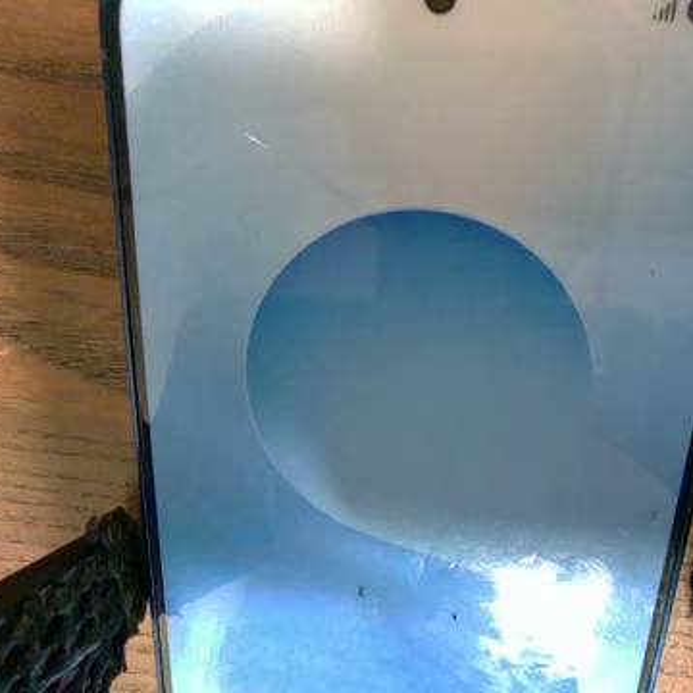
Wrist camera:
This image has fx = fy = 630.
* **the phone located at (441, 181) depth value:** 7 cm
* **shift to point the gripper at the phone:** 0 cm to the right; 6 cm up
